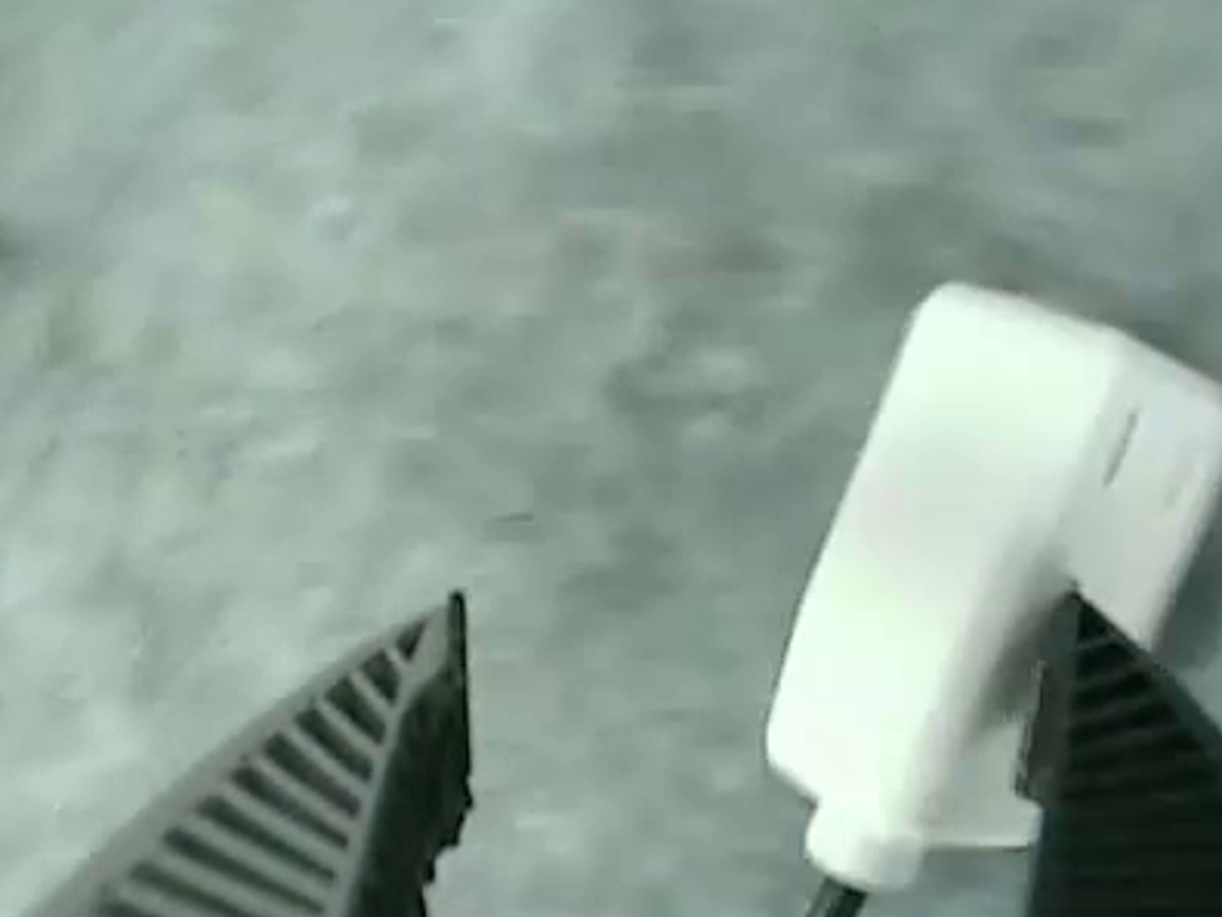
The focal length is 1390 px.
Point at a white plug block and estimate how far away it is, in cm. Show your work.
Pixel: (1041, 461)
Edge pixels: (876, 888), (1098, 325)
Span in pixels = √((1098 − 876)² + (888 − 325)²) = 605 px
Actual span ≈ 5.6 cm
Distance from the camera = focal length × actual span / span in pixels = 1390 × 5.6 / 605 = 12.9 cm
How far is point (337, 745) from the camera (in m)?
0.106
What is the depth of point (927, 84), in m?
0.155
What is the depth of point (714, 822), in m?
0.158
